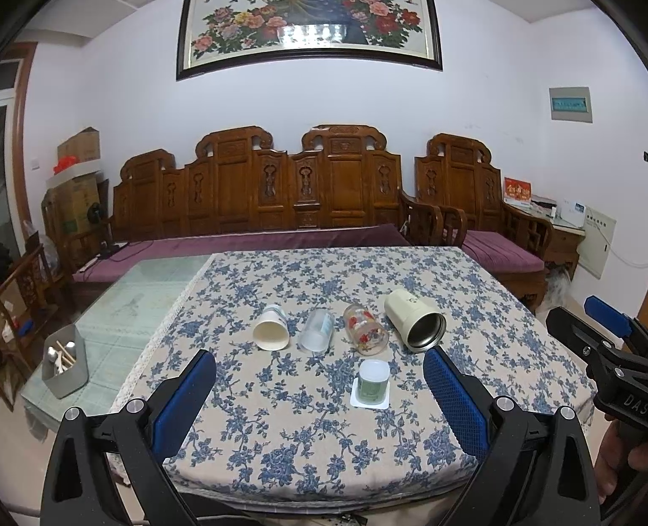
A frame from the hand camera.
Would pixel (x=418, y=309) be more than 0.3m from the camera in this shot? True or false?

True

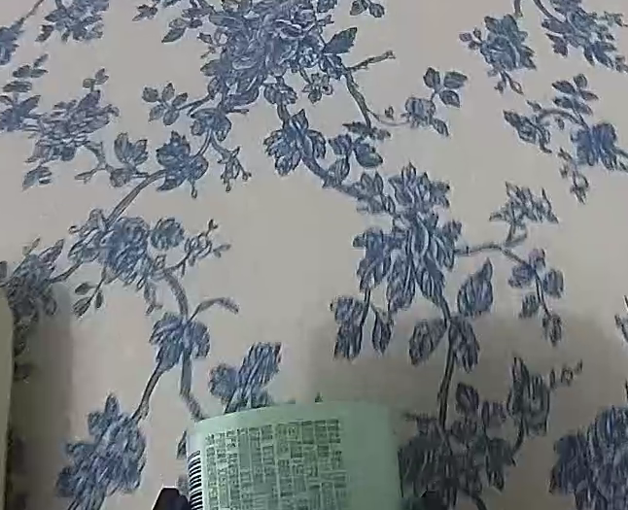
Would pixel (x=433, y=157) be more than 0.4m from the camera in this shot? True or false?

False

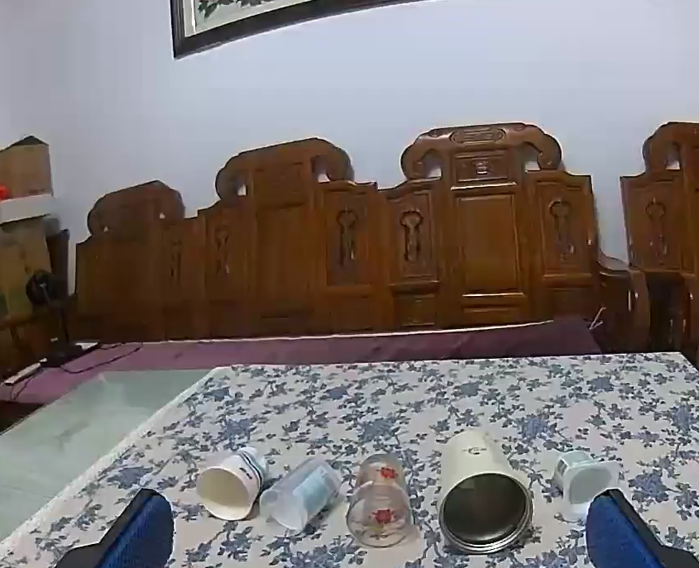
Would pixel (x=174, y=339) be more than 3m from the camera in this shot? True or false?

False

